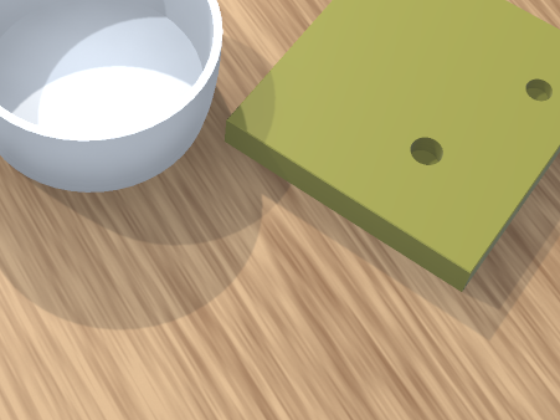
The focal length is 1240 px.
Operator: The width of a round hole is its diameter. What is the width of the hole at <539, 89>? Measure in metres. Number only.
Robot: 0.012
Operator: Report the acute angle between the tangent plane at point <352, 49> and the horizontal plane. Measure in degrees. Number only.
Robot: 0
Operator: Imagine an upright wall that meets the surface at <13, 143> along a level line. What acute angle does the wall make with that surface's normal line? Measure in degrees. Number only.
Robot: 87
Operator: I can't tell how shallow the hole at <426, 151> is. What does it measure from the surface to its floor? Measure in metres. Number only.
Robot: 0.011
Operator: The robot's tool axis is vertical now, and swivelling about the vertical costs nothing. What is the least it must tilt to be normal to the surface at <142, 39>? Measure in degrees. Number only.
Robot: 0
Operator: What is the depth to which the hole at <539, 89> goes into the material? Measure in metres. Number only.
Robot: 0.007
